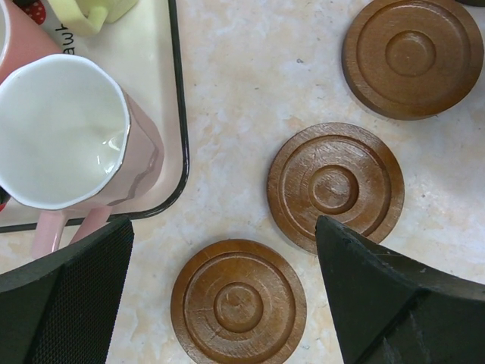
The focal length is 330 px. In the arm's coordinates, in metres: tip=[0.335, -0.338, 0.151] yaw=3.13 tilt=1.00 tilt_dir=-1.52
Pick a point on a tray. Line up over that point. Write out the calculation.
Tray: pixel (134, 48)
Where the gripper would land: (237, 224)
Error right in the picture ≈ -0.092 m
Error up in the picture ≈ 0.155 m
Picture right, in the arm's axes = (cos(yaw), sin(yaw)) = (cos(3.13), sin(3.13)) = (-1.000, 0.012)
Picture up, in the arm's axes = (-sin(yaw), cos(yaw)) = (-0.012, -1.000)
Move = error right · picture right + error up · picture up = -0.092 · (-1.000, 0.012) + 0.155 · (-0.012, -1.000) = (0.090, -0.156) m
Goal = tip + move = (0.335, -0.338) + (0.090, -0.156) = (0.425, -0.494) m
Distance to move = √(0.090² + (-0.156)²) = 0.180 m
Lined up before the move (within 0.02 m)? 0.180 ≥ 0.02, so no
